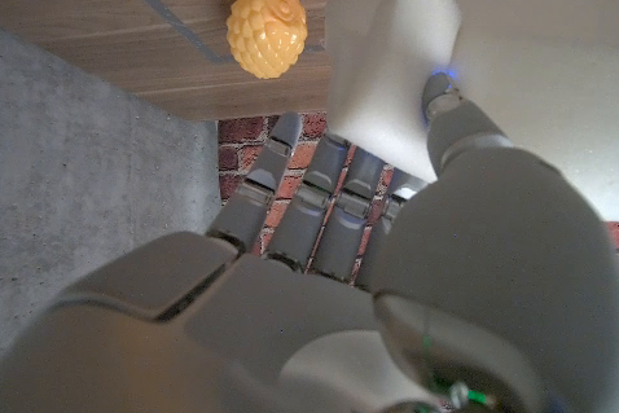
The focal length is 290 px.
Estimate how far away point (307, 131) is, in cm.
71.9
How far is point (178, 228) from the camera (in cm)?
70.5
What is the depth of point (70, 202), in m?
0.461
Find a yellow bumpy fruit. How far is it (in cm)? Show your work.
Pixel: (267, 27)
Endpoints: (233, 56), (299, 1)
Size in the image = sqrt((299 - 233)^2 + (56 - 1)^2) = 86 px
Physical size ≈ 9.4 cm
Distance from the camera = focal length * physical size / size in the image = 290 * 9.4 / 86 = 31.7 cm
